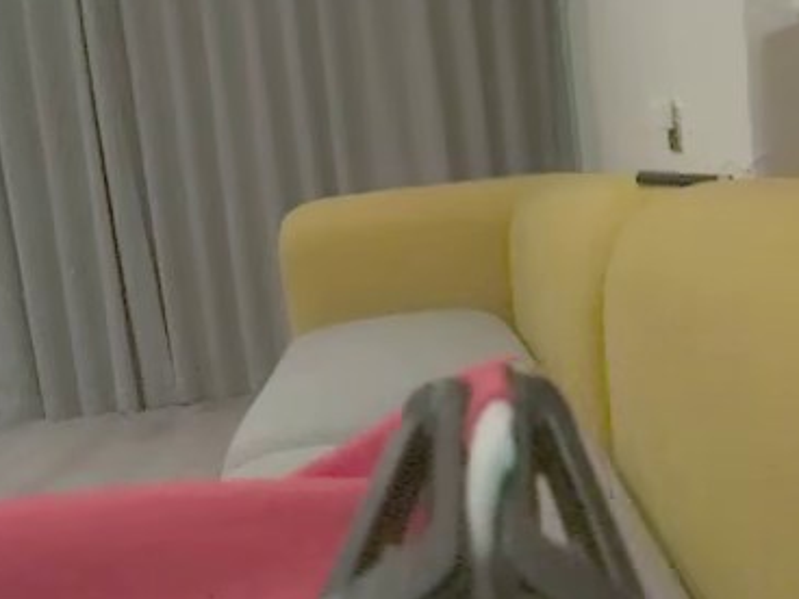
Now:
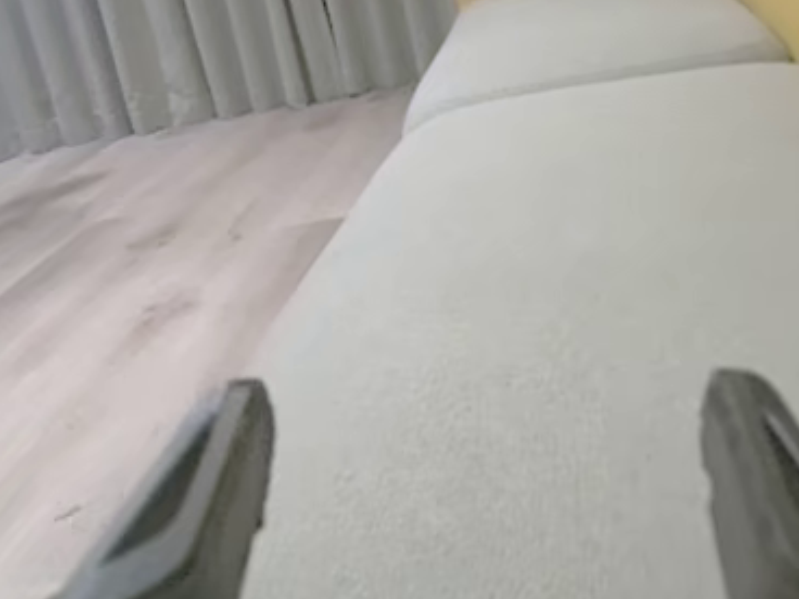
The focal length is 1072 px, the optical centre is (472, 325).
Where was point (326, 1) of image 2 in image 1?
[166, 318]
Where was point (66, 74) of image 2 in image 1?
out of view
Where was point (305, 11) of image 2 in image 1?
[143, 326]
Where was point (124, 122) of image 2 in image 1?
out of view
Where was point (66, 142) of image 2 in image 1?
out of view
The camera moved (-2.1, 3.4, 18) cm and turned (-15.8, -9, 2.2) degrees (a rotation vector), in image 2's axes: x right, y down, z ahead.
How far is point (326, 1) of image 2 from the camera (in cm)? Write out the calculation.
In image 1: (166, 318)
Lens distortion: small
Corrected for the turn = (166, 318) rotated by (15.8, 9, -2.2) degrees = (329, 28)
Shift in y = 28 - 1 = 27 px
Pixels from centre = 28 - 325 = -297 px
Depth = (focal length * move down - pixels from centre * move ahead) / shift = (1072 * 3.4 - (-297) * 18) / 27 = (3644.8 - (-5346)) / 27 = 8990.8 / 27 = 333.0 cm
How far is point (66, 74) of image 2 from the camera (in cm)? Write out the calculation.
In image 1: out of view, so can't triangulate
Estimated depth ≈ 351.5 cm
